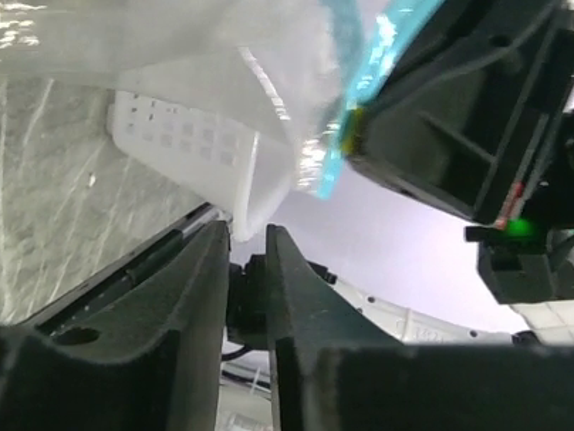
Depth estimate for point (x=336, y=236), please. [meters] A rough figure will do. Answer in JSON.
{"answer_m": 0.84}
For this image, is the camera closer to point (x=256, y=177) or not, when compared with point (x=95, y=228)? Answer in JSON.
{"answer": false}
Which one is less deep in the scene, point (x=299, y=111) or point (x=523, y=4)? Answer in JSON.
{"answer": "point (x=299, y=111)"}
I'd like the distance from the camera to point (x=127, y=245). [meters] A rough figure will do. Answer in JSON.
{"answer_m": 0.44}
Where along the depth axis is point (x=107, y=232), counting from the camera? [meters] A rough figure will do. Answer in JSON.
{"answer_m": 0.39}
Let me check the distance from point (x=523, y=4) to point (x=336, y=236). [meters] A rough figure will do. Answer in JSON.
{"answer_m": 0.64}
